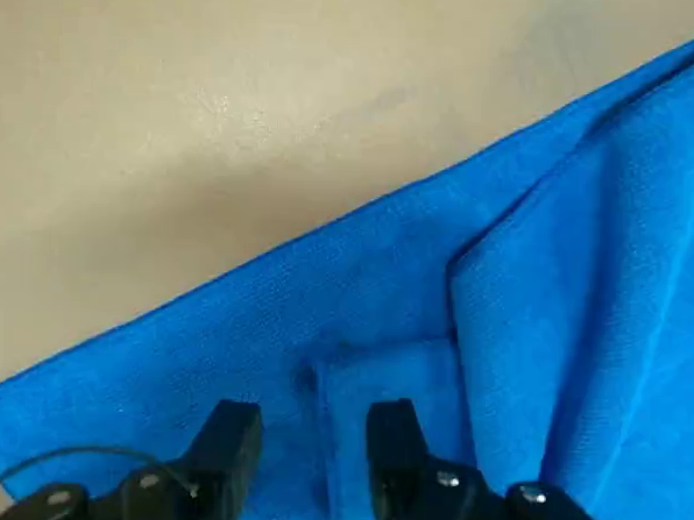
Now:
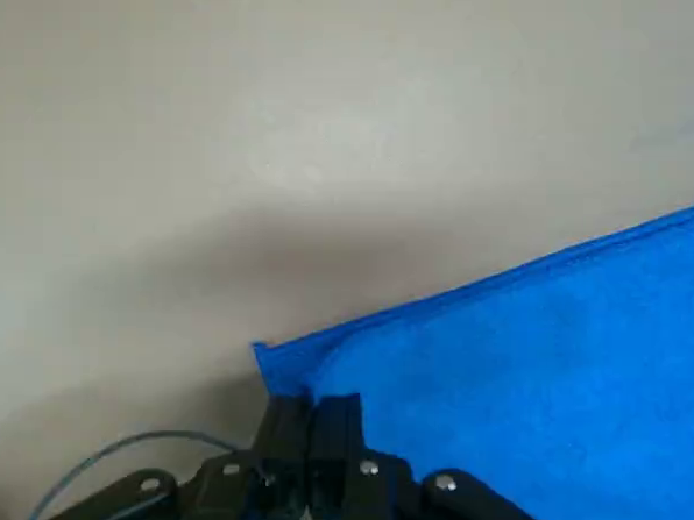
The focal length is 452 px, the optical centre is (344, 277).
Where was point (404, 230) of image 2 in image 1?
[82, 254]
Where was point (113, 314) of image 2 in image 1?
out of view
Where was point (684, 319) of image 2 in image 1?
[404, 305]
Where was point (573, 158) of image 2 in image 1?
[257, 151]
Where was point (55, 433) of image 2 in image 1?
out of view
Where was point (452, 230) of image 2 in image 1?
[137, 247]
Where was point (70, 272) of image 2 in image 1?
out of view
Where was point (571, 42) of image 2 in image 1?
[227, 21]
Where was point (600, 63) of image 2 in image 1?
[265, 42]
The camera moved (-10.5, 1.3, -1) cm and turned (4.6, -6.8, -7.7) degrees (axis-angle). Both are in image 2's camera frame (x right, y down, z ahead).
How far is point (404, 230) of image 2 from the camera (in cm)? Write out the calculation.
In image 1: (82, 254)
Lens distortion: small
With the camera's turn undone = (82, 254) rotated by (-4.6, 6.8, 7.7) degrees = (153, 261)
Shift in x = 153 - 404 = -251 px
Pixels from centre = 153 - 344 = -191 px
Depth = (focal length · move right - pixels from centre · move ahead) / shift = (452 · (-10.5) - (-191) · (-1)) / (-251) = (-4746 - 191) / (-251) = -4937 / (-251) = 19.7 cm
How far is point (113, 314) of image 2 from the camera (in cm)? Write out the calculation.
In image 1: out of view, so can't triangulate
Depth ≈ 19.7 cm
